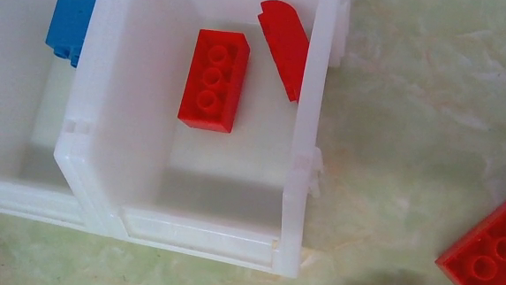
What does the red lego located at x=215, y=82 measure across? Use cm. Format: JSON
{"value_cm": 3.5}
What's the span of the red lego located at x=215, y=82 along its longest direction? Use cm. Format: JSON
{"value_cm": 6.6}
Need depth of the red lego located at x=215, y=82 from the camera. Use cm. Format: JSON
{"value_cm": 22.9}
